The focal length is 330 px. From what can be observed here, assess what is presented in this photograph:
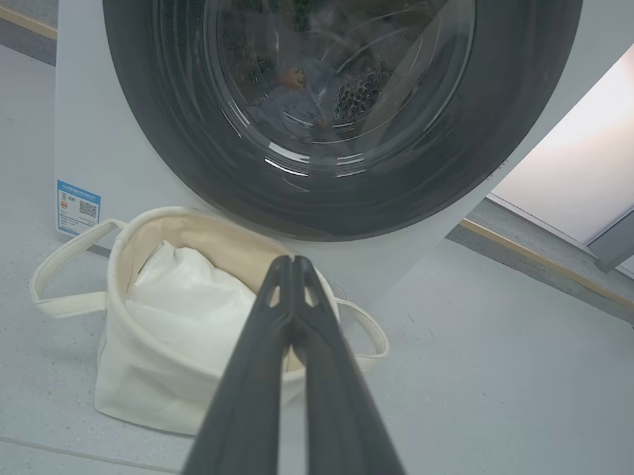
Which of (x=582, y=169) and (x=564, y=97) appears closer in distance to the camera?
(x=564, y=97)

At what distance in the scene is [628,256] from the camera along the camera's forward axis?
1644 mm

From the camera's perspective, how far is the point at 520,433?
2.574 feet

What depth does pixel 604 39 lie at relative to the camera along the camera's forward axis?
350mm

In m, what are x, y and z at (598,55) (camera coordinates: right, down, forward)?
(0.320, -0.207, 0.362)

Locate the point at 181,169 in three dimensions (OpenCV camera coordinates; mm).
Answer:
(-183, -91, 424)

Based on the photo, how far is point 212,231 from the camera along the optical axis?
0.520m

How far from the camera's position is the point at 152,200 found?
501 millimetres

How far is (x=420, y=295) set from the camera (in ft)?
3.268

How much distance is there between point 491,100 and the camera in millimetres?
380

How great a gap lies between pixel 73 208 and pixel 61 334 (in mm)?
206

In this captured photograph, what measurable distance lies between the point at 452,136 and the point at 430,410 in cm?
58.6

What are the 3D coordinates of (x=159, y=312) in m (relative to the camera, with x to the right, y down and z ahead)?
(-0.238, 0.113, 0.477)

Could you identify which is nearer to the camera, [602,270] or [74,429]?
[74,429]

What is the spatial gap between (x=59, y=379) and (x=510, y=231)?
1.581 meters

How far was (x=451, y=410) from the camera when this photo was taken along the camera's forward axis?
739 millimetres

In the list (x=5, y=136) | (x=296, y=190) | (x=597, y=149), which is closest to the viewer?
(x=296, y=190)

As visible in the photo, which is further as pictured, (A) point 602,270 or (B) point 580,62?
(A) point 602,270

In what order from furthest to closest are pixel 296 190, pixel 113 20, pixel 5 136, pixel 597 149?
1. pixel 597 149
2. pixel 5 136
3. pixel 296 190
4. pixel 113 20

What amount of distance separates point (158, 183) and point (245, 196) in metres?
0.146

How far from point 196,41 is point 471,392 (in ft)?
2.997

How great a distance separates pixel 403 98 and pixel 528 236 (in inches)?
53.87

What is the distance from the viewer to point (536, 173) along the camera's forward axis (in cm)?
153.5
